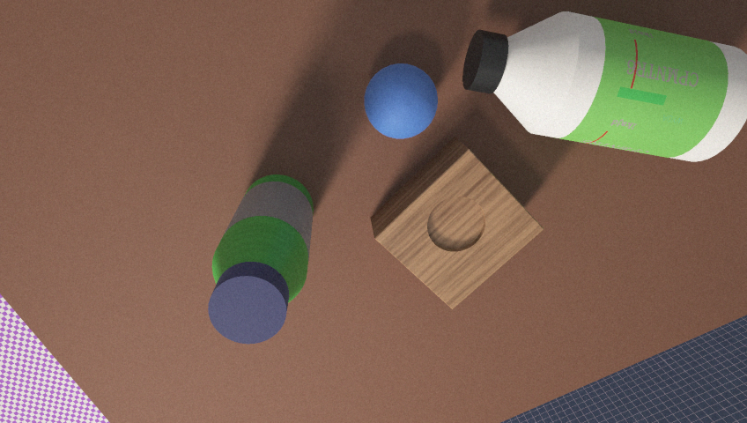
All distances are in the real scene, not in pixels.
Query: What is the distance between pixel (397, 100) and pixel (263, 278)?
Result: Approximately 12 cm
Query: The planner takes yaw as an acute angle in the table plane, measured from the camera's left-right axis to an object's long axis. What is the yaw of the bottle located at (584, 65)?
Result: Approximately 10 degrees
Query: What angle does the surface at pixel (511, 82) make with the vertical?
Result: Approximately 47 degrees
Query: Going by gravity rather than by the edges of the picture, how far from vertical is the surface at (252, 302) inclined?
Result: Approximately 90 degrees
